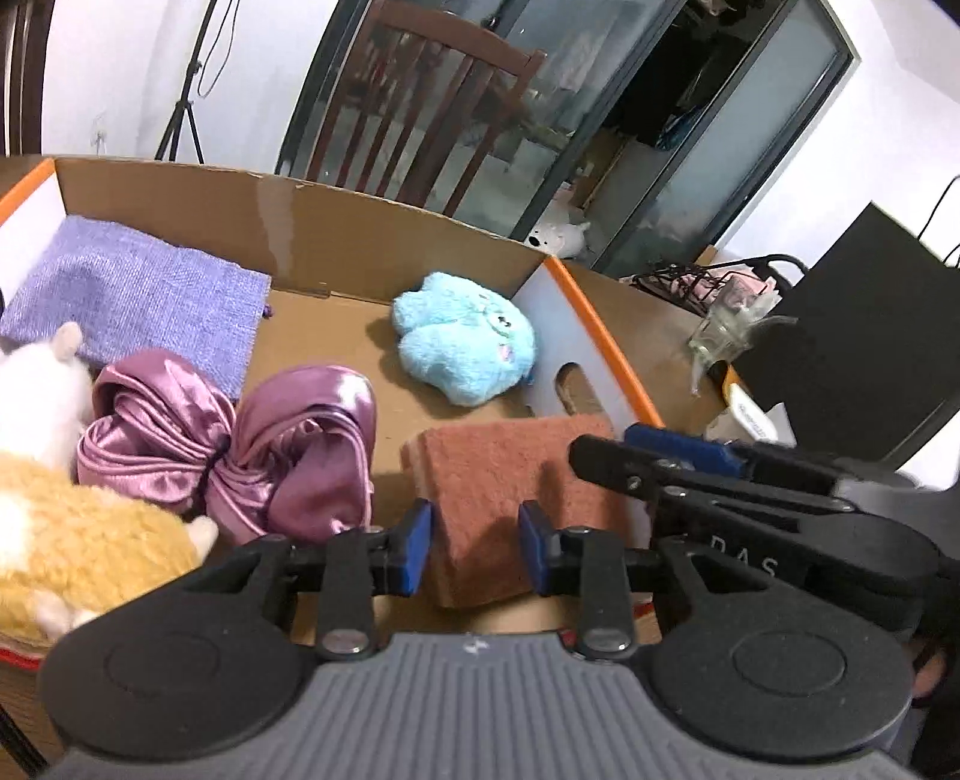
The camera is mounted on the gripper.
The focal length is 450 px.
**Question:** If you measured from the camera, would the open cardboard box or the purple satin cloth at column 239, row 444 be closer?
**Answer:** The purple satin cloth

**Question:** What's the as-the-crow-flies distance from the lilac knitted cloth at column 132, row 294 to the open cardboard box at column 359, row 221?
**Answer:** 5.4 inches

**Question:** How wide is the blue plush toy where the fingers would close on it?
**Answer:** 3.5 inches

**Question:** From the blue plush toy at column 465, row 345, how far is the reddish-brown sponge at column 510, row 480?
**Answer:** 4.0 inches

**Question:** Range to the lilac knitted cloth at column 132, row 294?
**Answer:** 6.0 inches

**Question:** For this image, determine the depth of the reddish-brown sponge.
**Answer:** 6.4 inches

